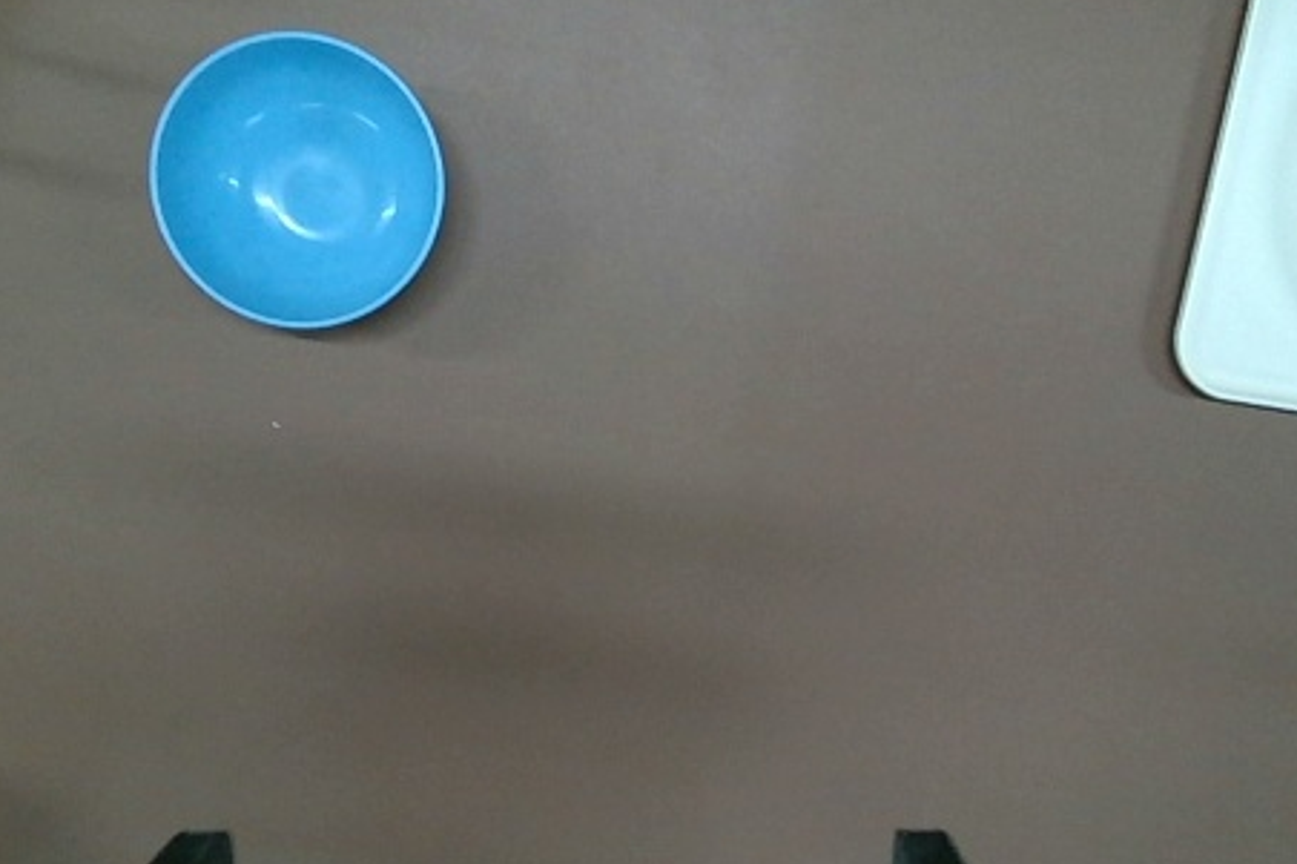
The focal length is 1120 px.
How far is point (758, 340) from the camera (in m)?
0.59
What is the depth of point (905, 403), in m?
0.60
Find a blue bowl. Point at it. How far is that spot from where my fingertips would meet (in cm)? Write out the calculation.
Where the fingertips would meet: pixel (567, 855), depth ≈ 16.4 cm
Blue bowl: pixel (294, 150), depth ≈ 54.8 cm
Ahead = object depth - fingertip depth = 54.8 - 16.4 = 38.4 cm
Right of the fingertips ≈ -15.9 cm
Down from the fingertips ≈ -20.3 cm
Distance = sqrt(ahead^2 + right^2 + down^2) = sqrt(38.4^2 + (-15.9)^2 + (-20.3)^2) = 46.3 cm
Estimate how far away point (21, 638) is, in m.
0.59
